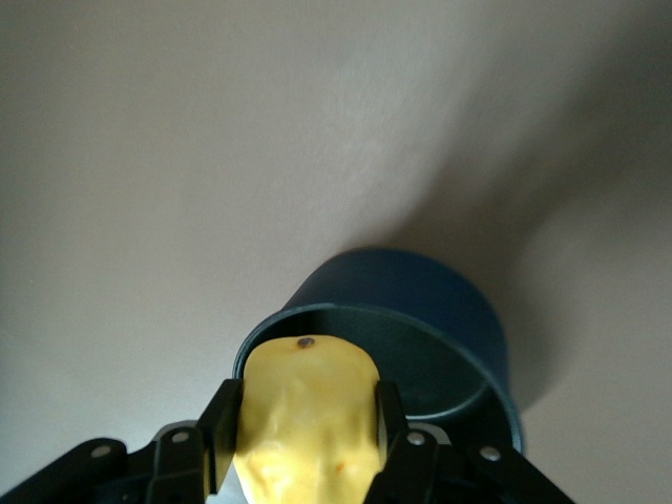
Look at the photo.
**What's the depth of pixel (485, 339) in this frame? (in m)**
About 0.212 metres.

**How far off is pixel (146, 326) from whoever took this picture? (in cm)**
About 38.1 centimetres.

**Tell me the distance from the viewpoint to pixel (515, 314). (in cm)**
About 26.2 centimetres.

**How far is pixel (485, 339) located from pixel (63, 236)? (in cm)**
About 37.1 centimetres.

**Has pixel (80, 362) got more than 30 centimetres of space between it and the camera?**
Yes.

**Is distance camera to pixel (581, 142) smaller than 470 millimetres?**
Yes.

